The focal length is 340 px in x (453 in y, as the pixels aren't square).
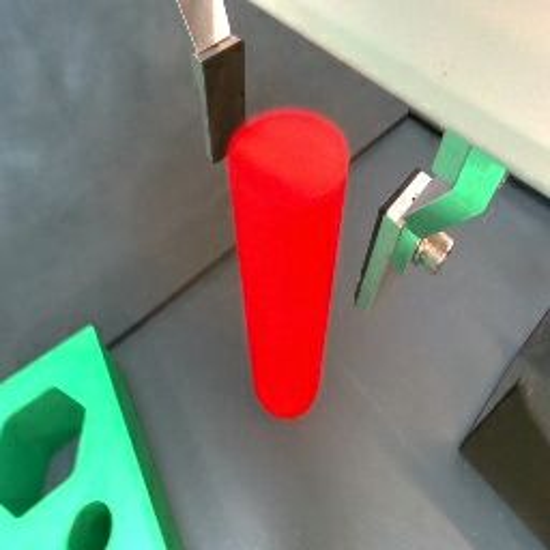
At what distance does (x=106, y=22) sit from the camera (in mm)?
261

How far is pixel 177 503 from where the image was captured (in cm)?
21.6

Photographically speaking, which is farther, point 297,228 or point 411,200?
point 297,228

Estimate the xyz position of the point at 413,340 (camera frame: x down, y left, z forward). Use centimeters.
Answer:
(3.8, -11.6, 26.7)

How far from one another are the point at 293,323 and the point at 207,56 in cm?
9.7

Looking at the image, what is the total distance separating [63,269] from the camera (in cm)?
25.1

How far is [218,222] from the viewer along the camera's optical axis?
305 millimetres

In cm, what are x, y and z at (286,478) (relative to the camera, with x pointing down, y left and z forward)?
(10.0, -1.2, 22.2)

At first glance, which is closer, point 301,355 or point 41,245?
point 301,355

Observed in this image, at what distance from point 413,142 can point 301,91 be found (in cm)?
14.8

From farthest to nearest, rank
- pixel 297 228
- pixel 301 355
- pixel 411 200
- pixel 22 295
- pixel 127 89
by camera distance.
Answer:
pixel 127 89, pixel 22 295, pixel 301 355, pixel 297 228, pixel 411 200

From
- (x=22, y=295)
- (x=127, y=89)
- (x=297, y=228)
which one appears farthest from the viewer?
(x=127, y=89)

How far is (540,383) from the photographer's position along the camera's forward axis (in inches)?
9.40

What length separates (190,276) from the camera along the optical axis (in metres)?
0.295

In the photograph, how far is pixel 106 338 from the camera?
0.266 metres

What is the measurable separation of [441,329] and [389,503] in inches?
4.52

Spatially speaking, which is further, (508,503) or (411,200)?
(508,503)

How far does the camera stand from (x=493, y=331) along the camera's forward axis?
268 mm

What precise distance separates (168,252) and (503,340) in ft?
0.910

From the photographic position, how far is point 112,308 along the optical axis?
0.877 feet

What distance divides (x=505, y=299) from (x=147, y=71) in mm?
332

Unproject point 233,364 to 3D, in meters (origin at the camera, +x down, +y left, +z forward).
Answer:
(0.051, 0.028, 0.263)

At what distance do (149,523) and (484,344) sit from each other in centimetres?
25.4
